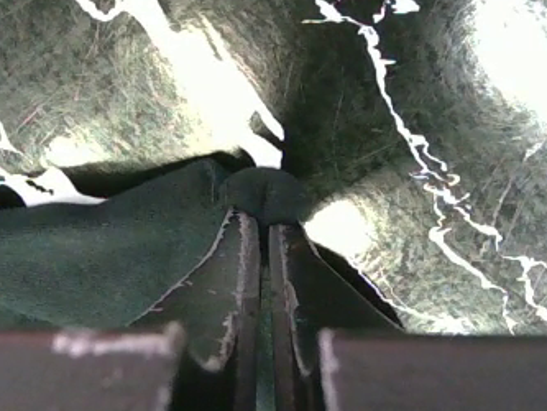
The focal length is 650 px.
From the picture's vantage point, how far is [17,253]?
16.9 cm

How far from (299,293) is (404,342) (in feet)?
0.20

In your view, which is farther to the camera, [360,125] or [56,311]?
[56,311]

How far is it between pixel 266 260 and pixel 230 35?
0.05 metres

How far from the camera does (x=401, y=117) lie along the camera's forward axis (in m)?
0.13

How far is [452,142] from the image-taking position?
134mm

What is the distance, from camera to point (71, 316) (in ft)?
0.58

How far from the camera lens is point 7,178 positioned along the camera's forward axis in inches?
6.25

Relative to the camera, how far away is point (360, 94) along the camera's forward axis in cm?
13.1

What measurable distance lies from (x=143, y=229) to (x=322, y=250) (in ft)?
0.14

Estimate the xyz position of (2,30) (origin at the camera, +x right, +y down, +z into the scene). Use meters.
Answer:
(-0.058, -0.038, 0.135)

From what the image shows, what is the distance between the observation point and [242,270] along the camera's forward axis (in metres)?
0.10

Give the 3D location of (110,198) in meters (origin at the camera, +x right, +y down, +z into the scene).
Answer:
(-0.040, -0.002, 0.157)

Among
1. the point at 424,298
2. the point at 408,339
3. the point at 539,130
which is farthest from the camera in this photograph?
the point at 424,298

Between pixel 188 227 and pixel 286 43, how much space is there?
5.4cm

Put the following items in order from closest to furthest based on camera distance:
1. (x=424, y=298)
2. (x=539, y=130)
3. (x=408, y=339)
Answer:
1. (x=408, y=339)
2. (x=539, y=130)
3. (x=424, y=298)

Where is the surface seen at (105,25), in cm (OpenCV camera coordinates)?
(-3.5, -3.7, 13.0)

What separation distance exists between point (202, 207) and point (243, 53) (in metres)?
0.04

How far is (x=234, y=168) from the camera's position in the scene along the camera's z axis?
0.15 m

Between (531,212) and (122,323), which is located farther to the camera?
(122,323)

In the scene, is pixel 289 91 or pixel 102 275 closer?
pixel 289 91

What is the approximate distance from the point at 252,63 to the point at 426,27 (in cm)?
3.5

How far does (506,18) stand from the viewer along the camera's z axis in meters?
0.12
